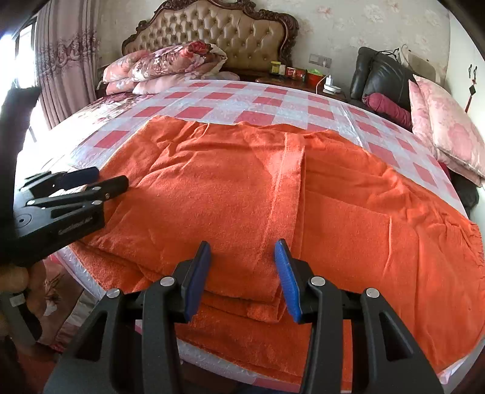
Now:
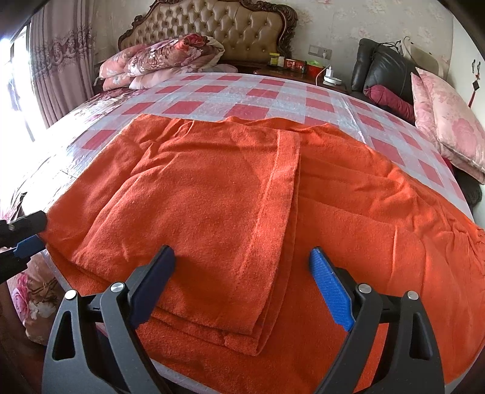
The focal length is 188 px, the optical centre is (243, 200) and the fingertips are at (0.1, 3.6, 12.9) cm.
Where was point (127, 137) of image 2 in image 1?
[144, 137]
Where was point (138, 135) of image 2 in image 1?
[155, 135]
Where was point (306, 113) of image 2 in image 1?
[309, 120]
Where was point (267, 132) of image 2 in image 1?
[275, 134]
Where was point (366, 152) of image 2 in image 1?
[363, 154]
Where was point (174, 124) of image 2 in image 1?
[190, 126]
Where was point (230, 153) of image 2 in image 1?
[243, 152]
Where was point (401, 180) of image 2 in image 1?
[394, 179]
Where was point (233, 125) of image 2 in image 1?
[245, 127]
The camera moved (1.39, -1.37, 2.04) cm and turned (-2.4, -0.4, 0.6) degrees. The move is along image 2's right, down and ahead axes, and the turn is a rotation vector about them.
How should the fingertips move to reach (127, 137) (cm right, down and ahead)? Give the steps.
Match in image 1: (144, 137)
Lens distortion: too large to triangulate
Depth ≈ 18.8 cm
Right of the camera ≈ -14.3 cm
Down from the camera ≈ -7.8 cm
From the fingertips = (right, down, depth) − fingertips = (-14.3, -7.8, 18.8) − (0.1, 3.6, 12.9) = (-14.4, -11.4, 5.9) cm
If I closed now, would that point be between the fingertips? no
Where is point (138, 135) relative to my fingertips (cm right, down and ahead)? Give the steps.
Match in image 1: (155, 135)
Lens distortion: too large to triangulate
Depth ≈ 18.9 cm
Right of the camera ≈ -12.5 cm
Down from the camera ≈ -7.8 cm
From the fingertips = (right, down, depth) − fingertips = (-12.5, -7.8, 18.9) − (0.1, 3.6, 12.9) = (-12.6, -11.4, 6.0) cm
If I closed now, would that point be between the fingertips? no
